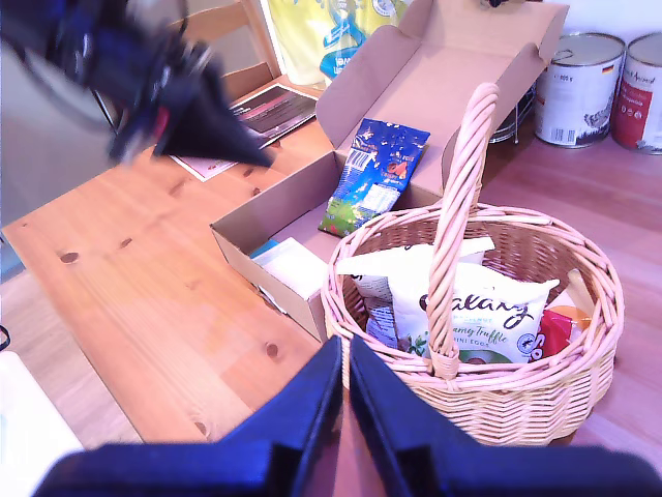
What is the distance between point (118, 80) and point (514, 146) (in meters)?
0.525

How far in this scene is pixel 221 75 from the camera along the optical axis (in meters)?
0.342

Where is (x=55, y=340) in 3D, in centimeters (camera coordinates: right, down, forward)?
(-89.4, 28.1, 148.8)

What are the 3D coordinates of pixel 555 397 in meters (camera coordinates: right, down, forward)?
(0.137, 0.092, 0.296)

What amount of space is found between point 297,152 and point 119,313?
36.7 cm

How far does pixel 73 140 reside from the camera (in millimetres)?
1713

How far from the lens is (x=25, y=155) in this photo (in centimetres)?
162.9

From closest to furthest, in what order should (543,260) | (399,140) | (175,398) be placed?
(543,260)
(175,398)
(399,140)

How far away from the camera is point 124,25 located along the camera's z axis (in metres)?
0.296

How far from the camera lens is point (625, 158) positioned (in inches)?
23.13

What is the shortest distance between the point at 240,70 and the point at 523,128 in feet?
2.047

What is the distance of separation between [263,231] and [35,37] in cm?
34.6

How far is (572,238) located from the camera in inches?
13.80

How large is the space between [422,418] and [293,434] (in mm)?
24

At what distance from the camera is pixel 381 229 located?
401 mm

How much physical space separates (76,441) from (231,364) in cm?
15.1

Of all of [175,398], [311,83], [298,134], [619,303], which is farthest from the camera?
[311,83]

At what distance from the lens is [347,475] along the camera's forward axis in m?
0.374

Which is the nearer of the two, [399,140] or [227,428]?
[227,428]

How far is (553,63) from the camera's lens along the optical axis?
57.0 centimetres

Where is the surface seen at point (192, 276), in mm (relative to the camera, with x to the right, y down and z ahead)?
(-181, 32, 585)

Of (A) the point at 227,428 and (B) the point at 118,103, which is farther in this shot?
(A) the point at 227,428

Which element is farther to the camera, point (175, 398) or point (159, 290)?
point (159, 290)
